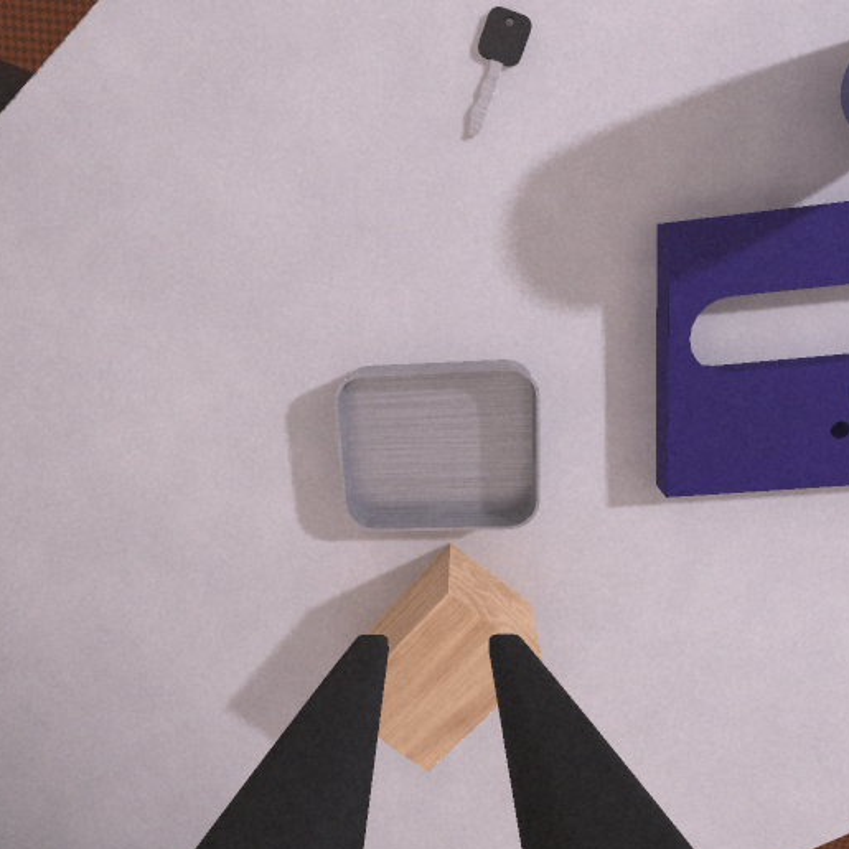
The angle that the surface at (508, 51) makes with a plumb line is 90°.
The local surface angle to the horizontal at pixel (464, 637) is 0°.
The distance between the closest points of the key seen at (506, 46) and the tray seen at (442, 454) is 4 inches.
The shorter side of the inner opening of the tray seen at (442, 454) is 3 inches.
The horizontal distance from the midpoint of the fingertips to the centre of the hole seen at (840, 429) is 8 inches.
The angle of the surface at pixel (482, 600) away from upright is 0°.
